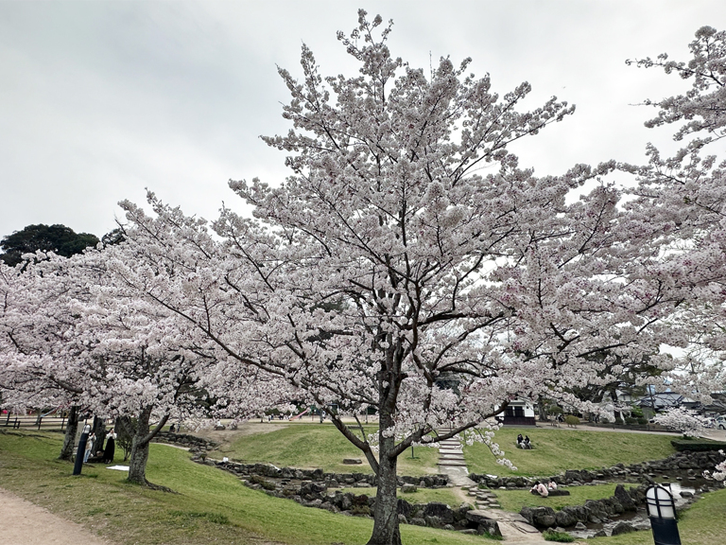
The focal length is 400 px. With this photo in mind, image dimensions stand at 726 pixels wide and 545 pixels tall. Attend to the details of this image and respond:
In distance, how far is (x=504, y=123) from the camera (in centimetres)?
662

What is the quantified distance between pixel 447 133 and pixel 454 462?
1869 centimetres

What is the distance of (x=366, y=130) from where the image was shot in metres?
6.01

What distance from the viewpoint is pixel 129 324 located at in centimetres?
666

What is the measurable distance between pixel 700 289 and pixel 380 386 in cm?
500

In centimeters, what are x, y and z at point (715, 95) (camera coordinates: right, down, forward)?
(461, -232, 521)

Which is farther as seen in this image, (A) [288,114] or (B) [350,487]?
(B) [350,487]

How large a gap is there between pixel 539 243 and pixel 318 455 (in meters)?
20.0

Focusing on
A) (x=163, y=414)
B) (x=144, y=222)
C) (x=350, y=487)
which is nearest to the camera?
(x=144, y=222)

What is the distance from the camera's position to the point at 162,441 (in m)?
27.1

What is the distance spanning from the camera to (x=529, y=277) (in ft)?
12.3

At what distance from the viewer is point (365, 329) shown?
7876 mm

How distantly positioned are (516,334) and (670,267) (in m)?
1.87

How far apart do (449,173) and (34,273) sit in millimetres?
16276

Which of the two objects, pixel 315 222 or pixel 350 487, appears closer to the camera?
pixel 315 222

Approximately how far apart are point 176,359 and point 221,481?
779 centimetres

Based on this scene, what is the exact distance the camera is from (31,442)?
18997 mm

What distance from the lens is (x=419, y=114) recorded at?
5245mm

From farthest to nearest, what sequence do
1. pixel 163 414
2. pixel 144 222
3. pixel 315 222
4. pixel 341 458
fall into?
1. pixel 341 458
2. pixel 163 414
3. pixel 144 222
4. pixel 315 222

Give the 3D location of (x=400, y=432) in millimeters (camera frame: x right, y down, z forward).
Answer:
(593, 2512, 6305)

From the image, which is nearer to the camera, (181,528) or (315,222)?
(315,222)

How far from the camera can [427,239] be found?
14.9 ft

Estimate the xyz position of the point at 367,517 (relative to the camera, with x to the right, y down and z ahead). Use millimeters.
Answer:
(150, 7852, 12927)
